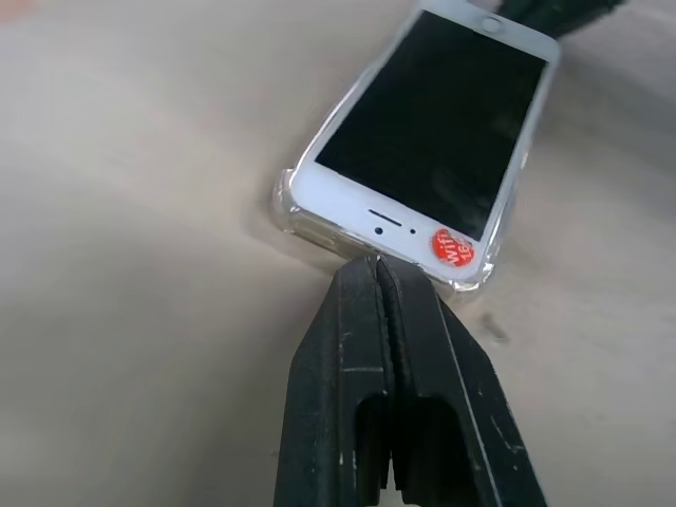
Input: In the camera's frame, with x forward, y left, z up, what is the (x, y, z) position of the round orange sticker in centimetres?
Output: 10.9, -3.0, 0.1
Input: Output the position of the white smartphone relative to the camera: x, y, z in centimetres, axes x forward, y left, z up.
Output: 12.1, -2.3, 2.8
